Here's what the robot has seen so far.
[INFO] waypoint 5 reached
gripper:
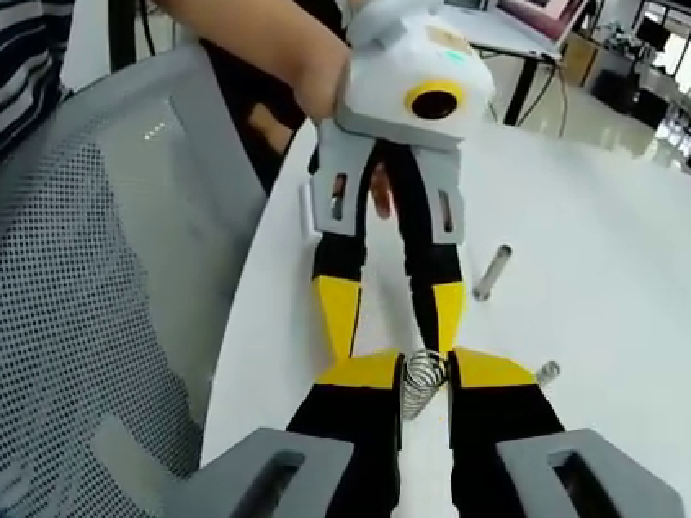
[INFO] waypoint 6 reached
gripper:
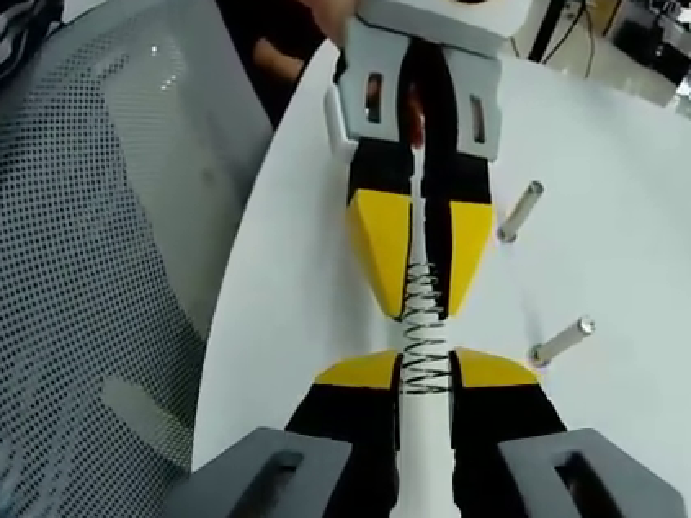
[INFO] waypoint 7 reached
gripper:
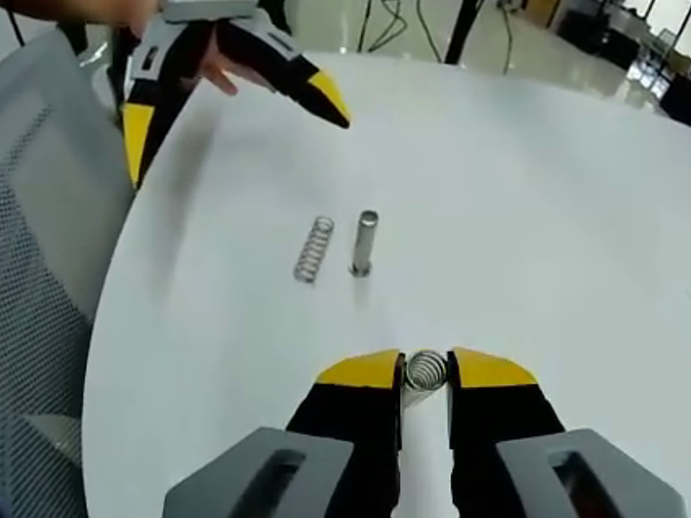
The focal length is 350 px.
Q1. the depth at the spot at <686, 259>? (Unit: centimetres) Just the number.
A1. 27

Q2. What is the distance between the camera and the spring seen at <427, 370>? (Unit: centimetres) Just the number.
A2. 12

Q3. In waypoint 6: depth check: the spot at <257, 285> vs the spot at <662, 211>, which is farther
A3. spot at <662, 211>

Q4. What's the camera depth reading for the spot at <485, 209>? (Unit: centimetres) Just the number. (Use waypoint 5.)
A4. 37

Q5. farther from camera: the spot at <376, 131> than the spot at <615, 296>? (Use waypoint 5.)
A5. no

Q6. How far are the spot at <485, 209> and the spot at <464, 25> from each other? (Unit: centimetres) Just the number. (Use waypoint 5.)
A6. 41

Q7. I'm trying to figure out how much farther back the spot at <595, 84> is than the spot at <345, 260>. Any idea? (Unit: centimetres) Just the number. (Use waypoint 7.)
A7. 216

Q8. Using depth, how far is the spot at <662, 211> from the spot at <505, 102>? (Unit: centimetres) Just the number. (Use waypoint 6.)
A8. 25

